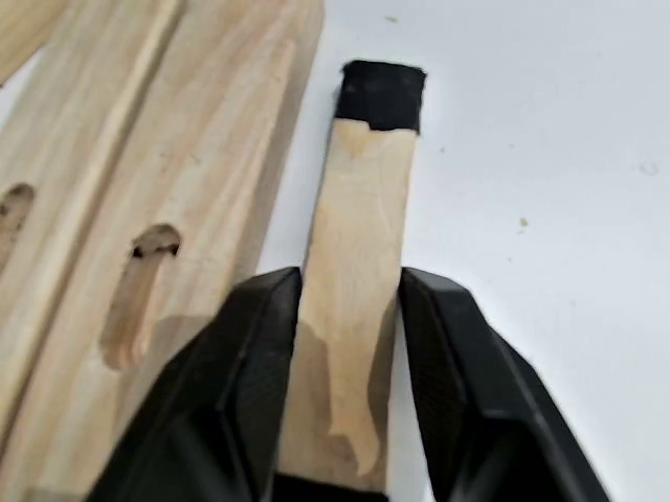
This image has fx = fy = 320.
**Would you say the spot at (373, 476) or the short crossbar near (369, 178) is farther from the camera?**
short crossbar near (369, 178)

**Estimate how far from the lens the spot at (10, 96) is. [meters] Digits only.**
0.133

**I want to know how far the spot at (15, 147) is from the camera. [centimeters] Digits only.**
11.1

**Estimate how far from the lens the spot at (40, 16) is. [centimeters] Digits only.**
13.7

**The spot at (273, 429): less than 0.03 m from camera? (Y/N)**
N

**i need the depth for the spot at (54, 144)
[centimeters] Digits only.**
11.0

